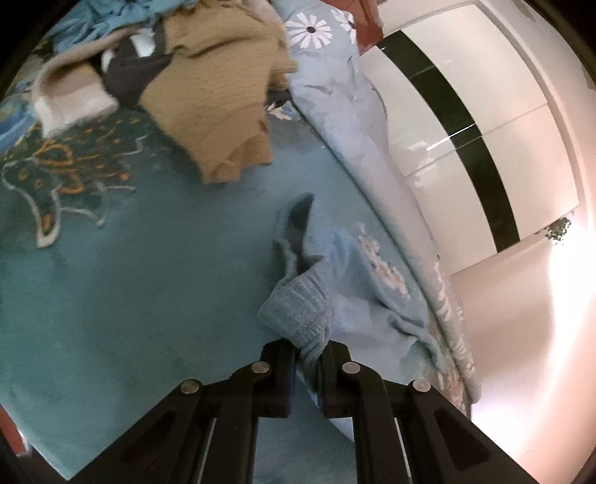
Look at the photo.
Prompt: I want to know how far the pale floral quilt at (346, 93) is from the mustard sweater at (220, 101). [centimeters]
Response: 66.3 cm

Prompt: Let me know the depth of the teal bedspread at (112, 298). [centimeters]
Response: 9.6 cm

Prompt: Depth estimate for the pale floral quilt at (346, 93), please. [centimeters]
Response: 60.4 cm

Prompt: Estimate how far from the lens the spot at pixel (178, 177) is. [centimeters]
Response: 16.6 cm

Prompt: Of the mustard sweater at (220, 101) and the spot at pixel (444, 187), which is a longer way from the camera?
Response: The spot at pixel (444, 187)

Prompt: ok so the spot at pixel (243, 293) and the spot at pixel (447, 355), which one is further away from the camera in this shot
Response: The spot at pixel (447, 355)

